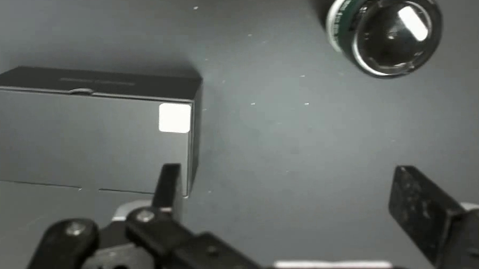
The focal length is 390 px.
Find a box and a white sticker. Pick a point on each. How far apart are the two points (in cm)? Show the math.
Box: pixel (84, 139), depth ≈ 36.6 cm
White sticker: pixel (175, 117), depth ≈ 35.0 cm
Difference across the image ≈ 8.9 cm
Depth difference = 36.6 − 35.0 = 1.6 cm
Straight-line distance = √(difference across the image² + depth difference²) = √(8.9² + 1.6²) = 9.0 cm
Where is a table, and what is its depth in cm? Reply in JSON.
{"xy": [289, 154], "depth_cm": 44.0}
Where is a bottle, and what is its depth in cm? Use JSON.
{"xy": [397, 31], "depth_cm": 25.4}
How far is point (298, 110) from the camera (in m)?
0.419
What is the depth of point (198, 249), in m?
0.092
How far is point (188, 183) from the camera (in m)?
0.378
